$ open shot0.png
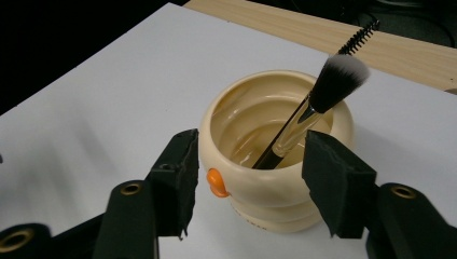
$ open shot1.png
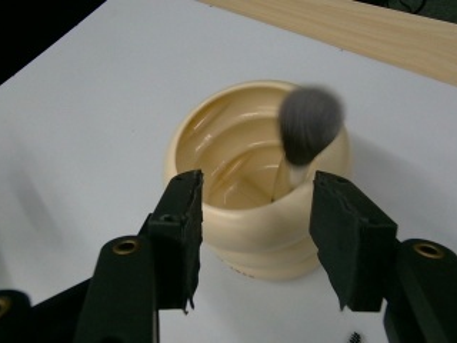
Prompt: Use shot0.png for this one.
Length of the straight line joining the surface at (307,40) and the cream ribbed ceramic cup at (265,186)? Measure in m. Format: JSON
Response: {"result_m": 0.317}

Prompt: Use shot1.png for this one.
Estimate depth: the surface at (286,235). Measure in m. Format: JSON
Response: {"result_m": 0.149}

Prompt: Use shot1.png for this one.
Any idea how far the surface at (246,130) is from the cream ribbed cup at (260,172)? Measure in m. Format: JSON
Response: {"result_m": 0.040}

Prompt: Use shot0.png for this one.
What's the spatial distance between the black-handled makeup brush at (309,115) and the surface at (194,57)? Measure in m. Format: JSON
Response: {"result_m": 0.283}

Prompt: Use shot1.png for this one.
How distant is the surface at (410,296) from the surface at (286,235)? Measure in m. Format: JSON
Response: {"result_m": 0.090}

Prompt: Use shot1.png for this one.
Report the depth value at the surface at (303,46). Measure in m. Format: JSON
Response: {"result_m": 0.330}

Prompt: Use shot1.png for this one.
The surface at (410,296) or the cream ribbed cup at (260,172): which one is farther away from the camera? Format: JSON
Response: {"result": "cream ribbed cup at (260,172)"}

